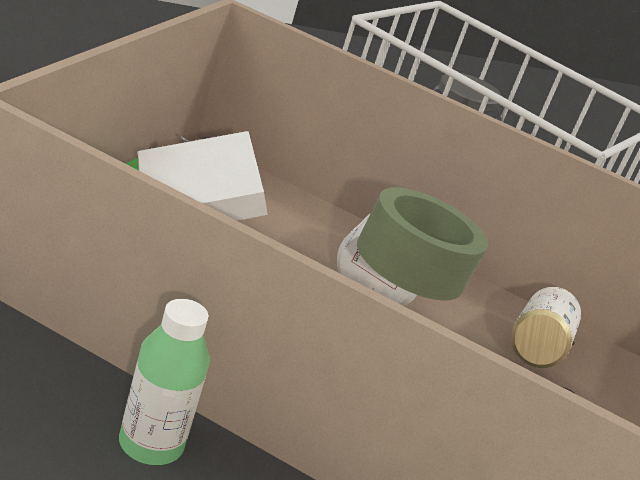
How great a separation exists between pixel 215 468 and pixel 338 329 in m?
0.147

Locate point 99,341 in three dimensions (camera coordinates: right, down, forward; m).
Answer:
(-0.177, 0.081, 0.823)

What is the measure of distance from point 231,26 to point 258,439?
502 millimetres

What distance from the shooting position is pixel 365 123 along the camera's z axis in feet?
3.571

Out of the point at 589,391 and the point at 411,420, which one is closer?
the point at 411,420

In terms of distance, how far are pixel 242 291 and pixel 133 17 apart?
801 millimetres

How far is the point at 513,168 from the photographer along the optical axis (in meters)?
1.039

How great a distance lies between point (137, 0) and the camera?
1.492m

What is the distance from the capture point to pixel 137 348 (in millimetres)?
808

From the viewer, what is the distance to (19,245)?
2.686 feet

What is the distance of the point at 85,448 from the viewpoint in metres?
0.743

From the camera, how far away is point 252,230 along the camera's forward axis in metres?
0.728

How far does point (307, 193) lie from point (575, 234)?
0.297 m

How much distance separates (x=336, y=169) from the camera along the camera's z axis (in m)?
1.125

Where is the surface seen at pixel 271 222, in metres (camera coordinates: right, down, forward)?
(-0.051, -0.018, 1.074)

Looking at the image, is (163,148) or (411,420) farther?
(163,148)

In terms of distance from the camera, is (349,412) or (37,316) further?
(37,316)

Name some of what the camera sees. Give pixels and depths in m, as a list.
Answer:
- box (211, 173): 0.904 m
- can (546, 327): 0.899 m
